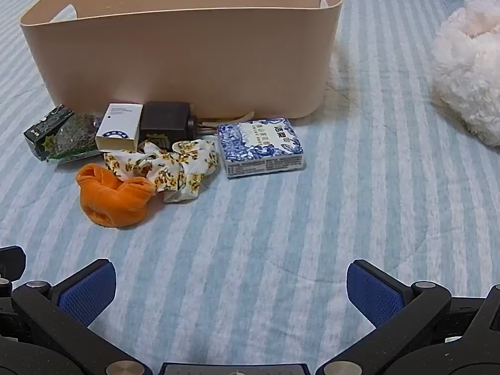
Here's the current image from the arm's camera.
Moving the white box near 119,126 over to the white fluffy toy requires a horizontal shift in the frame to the right.
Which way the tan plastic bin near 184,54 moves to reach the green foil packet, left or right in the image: left.
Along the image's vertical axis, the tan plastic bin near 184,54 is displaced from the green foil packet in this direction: up.
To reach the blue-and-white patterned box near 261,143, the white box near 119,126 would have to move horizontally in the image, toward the right.
